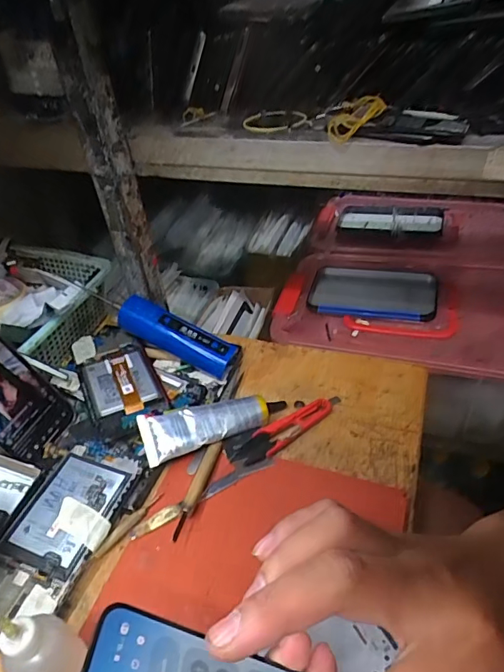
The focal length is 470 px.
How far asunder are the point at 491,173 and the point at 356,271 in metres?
0.304

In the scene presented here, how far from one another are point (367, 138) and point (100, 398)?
322 mm

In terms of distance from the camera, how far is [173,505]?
0.386 metres

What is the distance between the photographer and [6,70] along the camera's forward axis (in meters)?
0.448

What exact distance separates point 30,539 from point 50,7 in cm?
38.5

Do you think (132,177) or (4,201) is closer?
(132,177)

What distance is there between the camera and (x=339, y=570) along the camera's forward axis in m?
0.171

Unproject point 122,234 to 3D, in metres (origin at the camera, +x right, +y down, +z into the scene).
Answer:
(-0.126, -0.098, 0.458)

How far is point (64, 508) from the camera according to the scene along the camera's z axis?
37.1 centimetres

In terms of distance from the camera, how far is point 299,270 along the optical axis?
68.0 cm

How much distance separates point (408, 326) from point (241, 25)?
360mm

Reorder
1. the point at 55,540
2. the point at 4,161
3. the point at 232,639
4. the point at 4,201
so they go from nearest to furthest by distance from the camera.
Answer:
the point at 232,639 → the point at 55,540 → the point at 4,161 → the point at 4,201

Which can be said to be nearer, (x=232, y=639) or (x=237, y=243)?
(x=232, y=639)

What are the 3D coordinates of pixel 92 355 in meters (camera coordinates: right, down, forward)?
(-0.168, 0.021, 0.495)

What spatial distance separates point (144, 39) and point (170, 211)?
447 millimetres

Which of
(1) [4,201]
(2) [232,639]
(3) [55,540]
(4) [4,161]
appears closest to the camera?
(2) [232,639]

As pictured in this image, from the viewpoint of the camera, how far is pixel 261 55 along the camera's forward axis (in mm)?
394

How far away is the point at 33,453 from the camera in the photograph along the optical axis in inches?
16.80

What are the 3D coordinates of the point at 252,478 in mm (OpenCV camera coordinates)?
(1, 121, 401)

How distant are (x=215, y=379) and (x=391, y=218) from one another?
0.395 m

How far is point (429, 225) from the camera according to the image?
0.668m

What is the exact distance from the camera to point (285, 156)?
388 millimetres

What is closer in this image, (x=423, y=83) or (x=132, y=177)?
(x=423, y=83)
